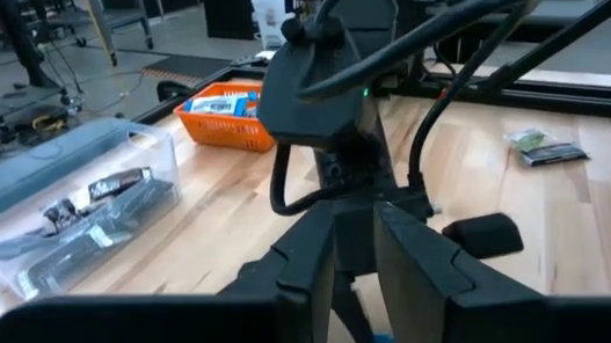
Question: Please say distance from gripper finger tip until the orange basket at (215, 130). A rough figure will do.
Answer: Distance from the fingertips to the orange basket: 449 mm.

